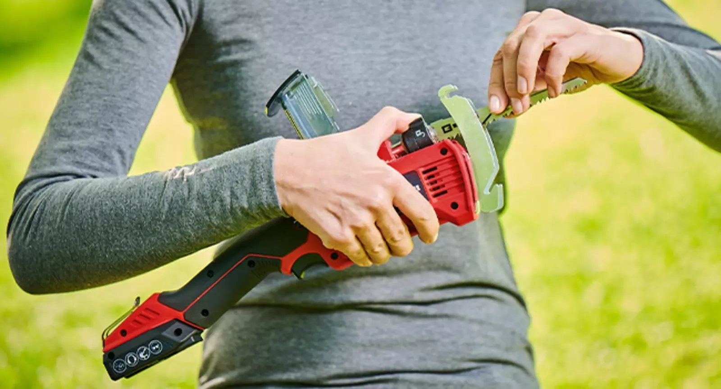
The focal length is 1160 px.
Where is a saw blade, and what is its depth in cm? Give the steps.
Location: (490, 118)
Opposite edges: (438, 133), (585, 81)
Span in the image = √((585 - 438)² + (133 - 81)²) = 156 px
Actual span ≈ 13.5 cm
Distance = focal length · actual span / span in the image = 1160 · 13.5 / 156 = 100.4 cm
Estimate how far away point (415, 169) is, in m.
0.953
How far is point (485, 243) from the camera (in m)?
1.112
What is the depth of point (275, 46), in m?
1.052
